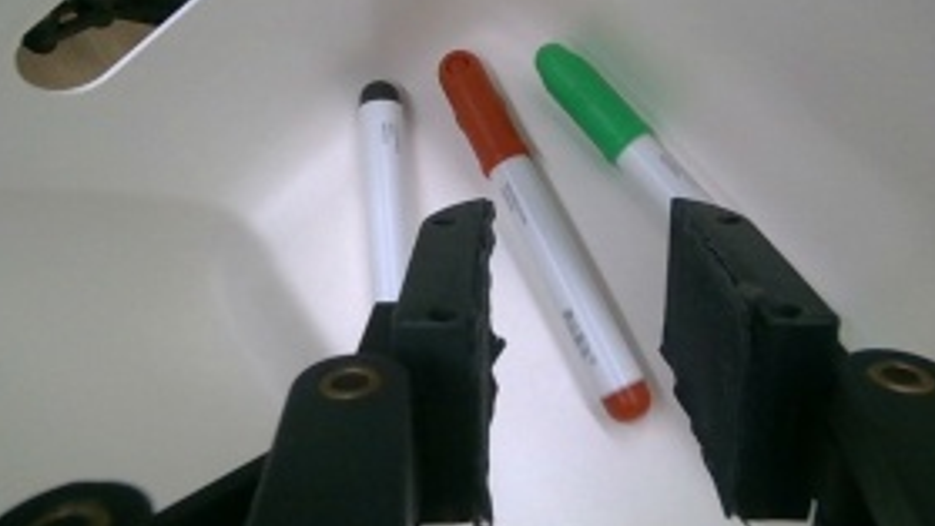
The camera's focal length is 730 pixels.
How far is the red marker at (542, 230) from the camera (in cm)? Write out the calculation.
Actual size ≈ 13.5 cm
Endpoints: (454, 51), (635, 418)
Size in the image = √((635 − 454)² + (418 − 51)²) = 409 px
Distance from the camera = focal length × actual size ÷ size in the image = 730 × 13.5 ÷ 409 = 24.1 cm
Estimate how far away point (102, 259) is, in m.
0.207
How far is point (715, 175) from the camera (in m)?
0.225
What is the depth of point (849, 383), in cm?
6.9
